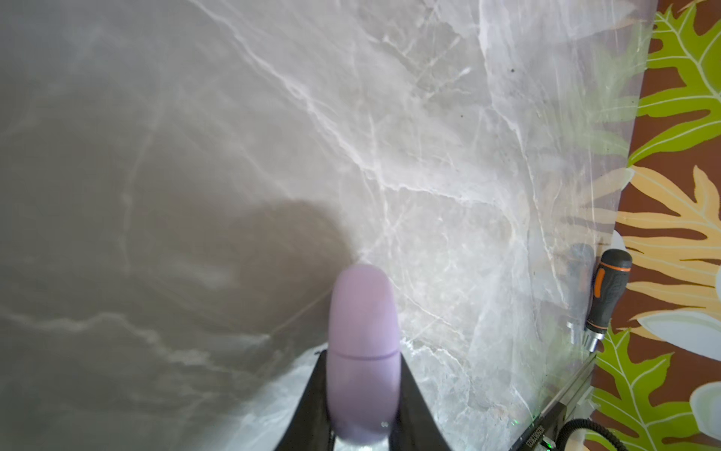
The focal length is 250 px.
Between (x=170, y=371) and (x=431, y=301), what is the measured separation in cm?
12.4

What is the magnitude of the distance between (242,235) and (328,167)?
0.039m

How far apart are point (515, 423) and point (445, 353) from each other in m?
0.190

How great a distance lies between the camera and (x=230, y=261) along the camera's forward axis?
0.082 metres

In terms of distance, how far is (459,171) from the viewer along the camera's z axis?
0.148 metres

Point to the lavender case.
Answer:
(363, 312)

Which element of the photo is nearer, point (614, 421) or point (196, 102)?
point (196, 102)

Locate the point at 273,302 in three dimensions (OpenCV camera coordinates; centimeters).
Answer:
(-3.1, 2.7, 9.3)

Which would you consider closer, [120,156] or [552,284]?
[120,156]

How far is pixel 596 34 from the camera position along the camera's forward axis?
0.250 m

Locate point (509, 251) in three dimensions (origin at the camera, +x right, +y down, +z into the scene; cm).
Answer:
(12.1, 2.2, 20.3)

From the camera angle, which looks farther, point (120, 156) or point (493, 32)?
point (493, 32)

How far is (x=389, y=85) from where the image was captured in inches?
4.32

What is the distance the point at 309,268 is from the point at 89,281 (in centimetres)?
6.0

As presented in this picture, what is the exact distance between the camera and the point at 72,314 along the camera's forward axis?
63mm

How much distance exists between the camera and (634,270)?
0.444 meters

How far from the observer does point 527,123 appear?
190 millimetres

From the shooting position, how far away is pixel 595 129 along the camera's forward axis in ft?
0.950
